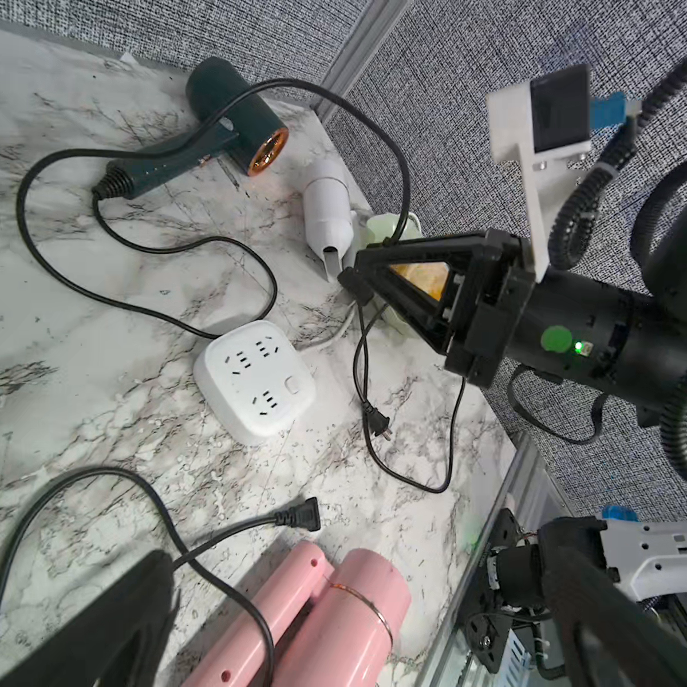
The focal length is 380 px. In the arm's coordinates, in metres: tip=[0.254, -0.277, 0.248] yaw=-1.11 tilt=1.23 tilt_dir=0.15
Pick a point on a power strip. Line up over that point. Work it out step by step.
Power strip: at (253, 378)
Going straight down, the gripper lands at: (107, 621)
Gap right in the image ≈ 0.052 m
Gap up in the image ≈ 0.173 m
Image right, in the arm's axes = (cos(yaw), sin(yaw)) = (cos(-1.11), sin(-1.11)) = (0.445, -0.896)
Image up, in the arm's axes = (-sin(yaw), cos(yaw)) = (0.896, 0.445)
Move = gap right × image right + gap up × image up = 0.052 × (0.445, -0.896) + 0.173 × (0.896, 0.445) = (0.178, 0.030) m
Target = tip + move = (0.254, -0.277) + (0.178, 0.030) = (0.432, -0.247) m
Distance to move = √(0.178² + 0.030²) = 0.181 m
Lined up before the move (within 0.02 m)? 0.181 ≥ 0.02, so no
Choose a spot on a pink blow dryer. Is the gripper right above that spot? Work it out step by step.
Pink blow dryer: at (360, 595)
Going straight down, the gripper lands at: (107, 621)
Gap right in the image ≈ 0.157 m
Gap up in the image ≈ 0.019 m
Image right, in the arm's axes = (cos(yaw), sin(yaw)) = (cos(-1.11), sin(-1.11)) = (0.445, -0.896)
Image up, in the arm's axes = (-sin(yaw), cos(yaw)) = (0.896, 0.445)
Move = gap right × image right + gap up × image up = 0.157 × (0.445, -0.896) + 0.019 × (0.896, 0.445) = (0.087, -0.132) m
Target = tip + move = (0.254, -0.277) + (0.087, -0.132) = (0.341, -0.409) m
Distance to move = √(0.087² + (-0.132)²) = 0.158 m
Lined up (within 0.02 m)? 0.158 ≥ 0.02, so no
